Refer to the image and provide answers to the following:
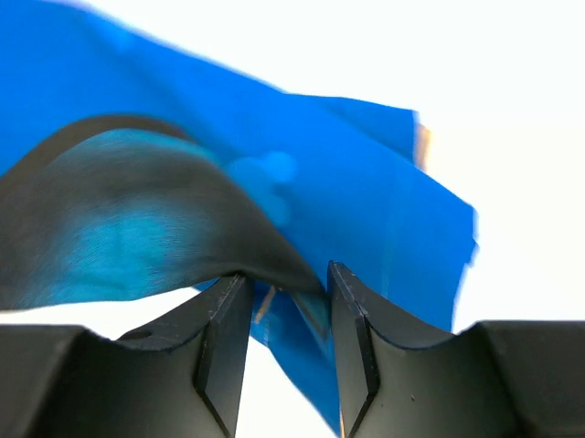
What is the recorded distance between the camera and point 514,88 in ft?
0.76

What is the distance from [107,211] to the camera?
0.429 feet

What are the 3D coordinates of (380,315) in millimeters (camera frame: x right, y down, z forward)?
(22, 24, 88)

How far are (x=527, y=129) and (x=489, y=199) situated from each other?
0.05 meters

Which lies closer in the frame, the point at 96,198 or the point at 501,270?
the point at 96,198

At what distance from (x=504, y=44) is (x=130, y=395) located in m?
0.28

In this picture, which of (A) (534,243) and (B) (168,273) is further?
(A) (534,243)

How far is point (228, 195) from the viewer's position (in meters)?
0.14

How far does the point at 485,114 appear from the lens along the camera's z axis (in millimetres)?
231

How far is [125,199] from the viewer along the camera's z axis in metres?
0.13

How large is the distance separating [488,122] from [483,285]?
107mm

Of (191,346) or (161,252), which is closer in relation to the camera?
(191,346)

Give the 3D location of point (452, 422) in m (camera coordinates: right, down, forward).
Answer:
(0.022, 0.028, 0.049)

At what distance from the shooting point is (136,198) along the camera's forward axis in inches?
5.23

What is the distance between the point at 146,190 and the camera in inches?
5.28

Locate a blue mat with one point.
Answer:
(366, 201)

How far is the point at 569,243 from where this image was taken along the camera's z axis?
0.24 metres

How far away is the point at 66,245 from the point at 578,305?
1.010 ft

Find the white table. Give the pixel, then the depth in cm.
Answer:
(513, 109), 23.2 cm
